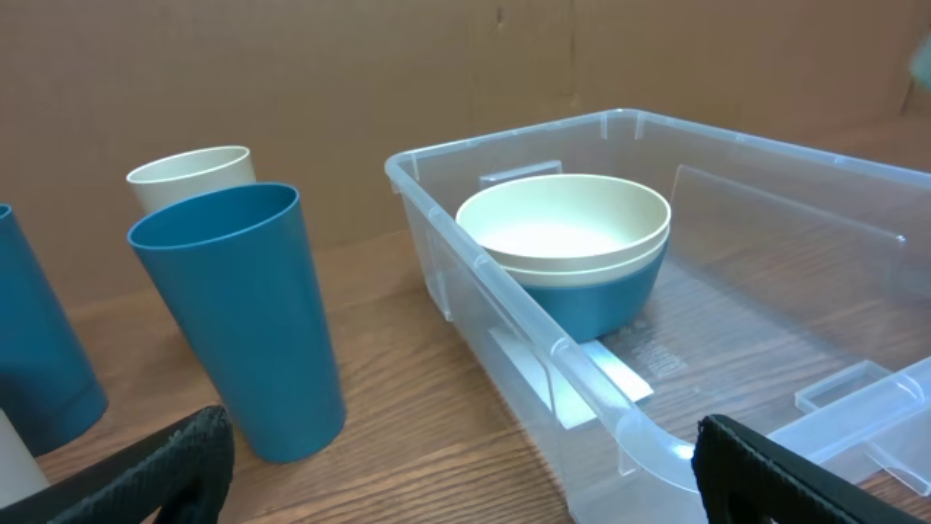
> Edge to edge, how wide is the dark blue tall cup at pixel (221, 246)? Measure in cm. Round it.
8 centimetres
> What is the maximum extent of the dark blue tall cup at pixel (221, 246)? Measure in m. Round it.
0.18 metres
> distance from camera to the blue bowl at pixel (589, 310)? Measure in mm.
340 millimetres
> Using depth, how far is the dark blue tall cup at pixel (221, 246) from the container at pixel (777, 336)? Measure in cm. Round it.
39 centimetres
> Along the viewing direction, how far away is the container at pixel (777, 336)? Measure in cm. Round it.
36 centimetres
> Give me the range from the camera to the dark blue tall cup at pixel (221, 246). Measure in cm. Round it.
23 centimetres
